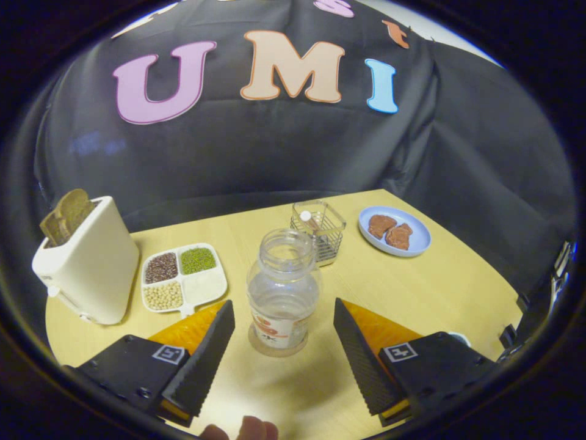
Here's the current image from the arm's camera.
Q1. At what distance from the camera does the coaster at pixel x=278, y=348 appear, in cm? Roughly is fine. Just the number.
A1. 20

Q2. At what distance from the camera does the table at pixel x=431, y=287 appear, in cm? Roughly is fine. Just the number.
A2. 31

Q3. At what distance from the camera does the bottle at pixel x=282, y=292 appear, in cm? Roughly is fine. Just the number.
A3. 14

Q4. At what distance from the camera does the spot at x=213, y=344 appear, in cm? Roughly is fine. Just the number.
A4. 8

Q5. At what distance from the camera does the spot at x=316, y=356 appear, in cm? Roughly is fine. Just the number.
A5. 20

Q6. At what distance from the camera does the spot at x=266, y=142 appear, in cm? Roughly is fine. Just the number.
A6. 55

